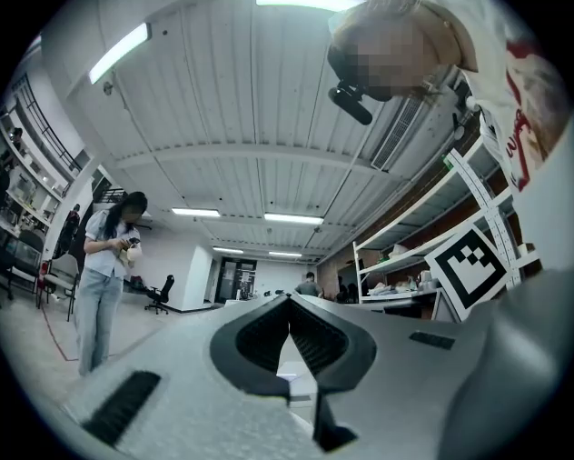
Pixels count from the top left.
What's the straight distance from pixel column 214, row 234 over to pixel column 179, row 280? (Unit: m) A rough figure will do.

About 2.1 m.

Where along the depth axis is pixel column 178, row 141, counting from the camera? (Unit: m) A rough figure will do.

About 1.7 m.

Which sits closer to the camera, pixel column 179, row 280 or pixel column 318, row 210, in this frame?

Pixel column 318, row 210.

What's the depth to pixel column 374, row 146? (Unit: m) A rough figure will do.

About 1.7 m.

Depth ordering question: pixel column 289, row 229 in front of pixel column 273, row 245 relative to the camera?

Yes.

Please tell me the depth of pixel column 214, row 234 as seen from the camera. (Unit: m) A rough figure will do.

About 5.0 m.

